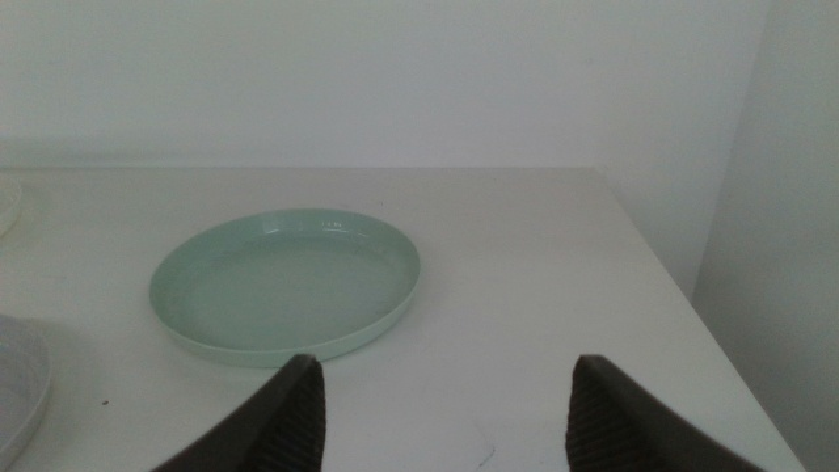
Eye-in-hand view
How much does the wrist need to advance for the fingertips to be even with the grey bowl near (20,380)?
19.9 cm

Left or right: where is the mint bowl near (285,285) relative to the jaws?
Left

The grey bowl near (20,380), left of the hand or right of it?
Left

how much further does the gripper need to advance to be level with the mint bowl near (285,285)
30.4 cm

